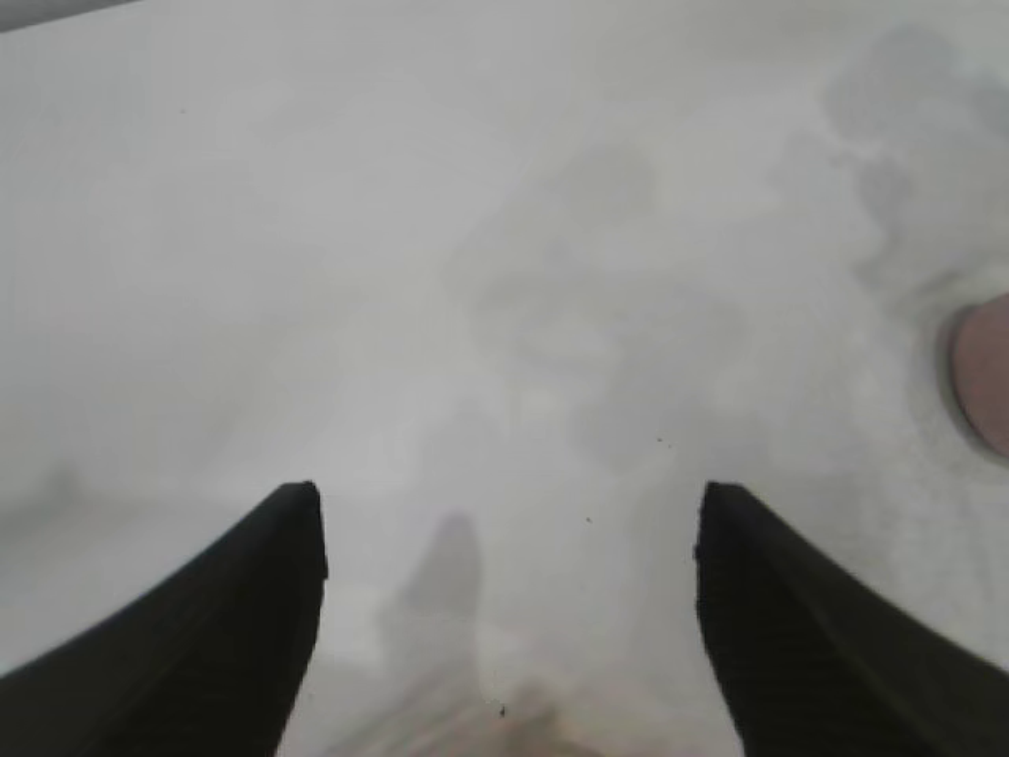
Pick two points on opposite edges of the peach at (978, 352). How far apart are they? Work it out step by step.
Actual size ≈ 5.2 cm
Endpoints: (978, 305), (978, 437)
Apparent size = 437 − 305 = 132 px
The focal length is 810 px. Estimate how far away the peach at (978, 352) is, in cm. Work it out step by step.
Depth = focal length × actual size / apparent size = 810 × 5.2 / 132 = 31.9 cm
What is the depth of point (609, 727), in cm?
23.8
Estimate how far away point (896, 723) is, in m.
0.066
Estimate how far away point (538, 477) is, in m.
0.257
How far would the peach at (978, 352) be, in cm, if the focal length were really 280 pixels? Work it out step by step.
Depth = focal length × actual size / apparent size = 280 × 5.2 / 132 = 11.0 cm
